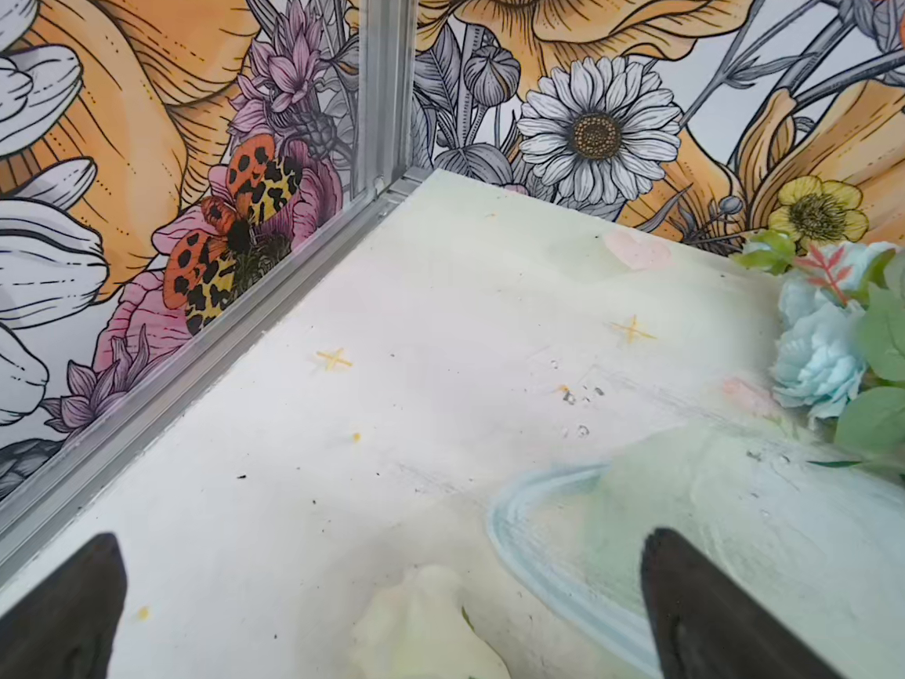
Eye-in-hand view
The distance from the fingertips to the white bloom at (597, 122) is 39.6 cm.
